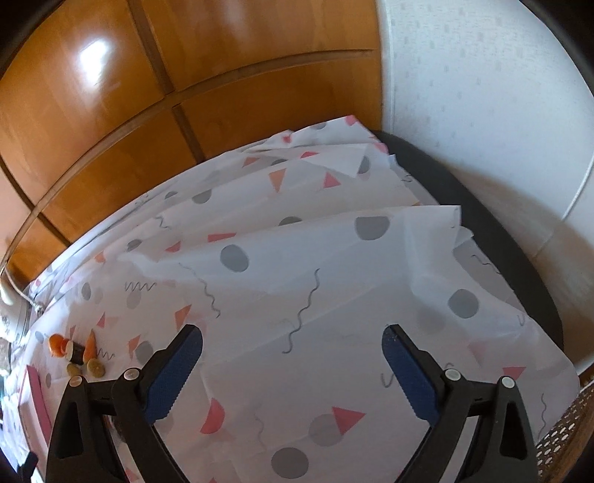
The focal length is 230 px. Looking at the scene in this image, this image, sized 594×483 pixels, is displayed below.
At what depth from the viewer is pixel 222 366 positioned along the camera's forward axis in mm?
193

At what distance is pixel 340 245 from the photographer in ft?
0.656

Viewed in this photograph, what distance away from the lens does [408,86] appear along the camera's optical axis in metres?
0.298

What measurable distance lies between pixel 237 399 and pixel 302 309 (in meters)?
0.105

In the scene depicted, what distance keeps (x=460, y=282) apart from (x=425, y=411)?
147 mm

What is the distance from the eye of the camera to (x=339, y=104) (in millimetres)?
362

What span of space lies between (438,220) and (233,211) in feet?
0.800

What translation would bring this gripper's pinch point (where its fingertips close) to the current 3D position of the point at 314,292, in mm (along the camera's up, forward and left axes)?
(4, 86, -20)

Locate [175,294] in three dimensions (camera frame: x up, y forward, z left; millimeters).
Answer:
(-42, 250, 142)

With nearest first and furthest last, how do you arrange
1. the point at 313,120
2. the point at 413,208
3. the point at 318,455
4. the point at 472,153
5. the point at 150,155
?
the point at 318,455 → the point at 413,208 → the point at 472,153 → the point at 150,155 → the point at 313,120

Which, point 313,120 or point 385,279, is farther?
point 313,120

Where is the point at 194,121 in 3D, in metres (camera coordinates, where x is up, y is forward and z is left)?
(0.229, 0.305, 0.162)

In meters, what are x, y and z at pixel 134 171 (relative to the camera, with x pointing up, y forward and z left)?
(0.160, 0.319, 0.285)

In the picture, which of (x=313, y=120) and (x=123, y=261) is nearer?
(x=123, y=261)

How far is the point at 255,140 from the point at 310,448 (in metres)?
0.446

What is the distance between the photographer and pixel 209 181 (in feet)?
1.159

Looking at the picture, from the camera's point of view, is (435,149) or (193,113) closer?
(193,113)

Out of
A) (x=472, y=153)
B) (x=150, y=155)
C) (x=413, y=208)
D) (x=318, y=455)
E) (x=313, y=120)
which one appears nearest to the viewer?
(x=318, y=455)

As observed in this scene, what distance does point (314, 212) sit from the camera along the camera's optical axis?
0.277 metres

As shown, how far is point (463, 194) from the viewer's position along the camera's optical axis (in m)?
0.267

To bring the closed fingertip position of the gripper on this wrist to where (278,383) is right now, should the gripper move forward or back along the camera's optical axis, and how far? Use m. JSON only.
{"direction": "forward", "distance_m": 0.049}

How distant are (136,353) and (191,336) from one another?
0.198 metres

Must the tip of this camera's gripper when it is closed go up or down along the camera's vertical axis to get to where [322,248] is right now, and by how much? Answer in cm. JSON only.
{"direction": "up", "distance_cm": 4.6}

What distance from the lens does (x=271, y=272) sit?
0.735 feet

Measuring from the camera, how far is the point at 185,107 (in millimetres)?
279

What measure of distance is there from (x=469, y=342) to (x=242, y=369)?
0.707ft

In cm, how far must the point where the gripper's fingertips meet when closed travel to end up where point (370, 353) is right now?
9.3
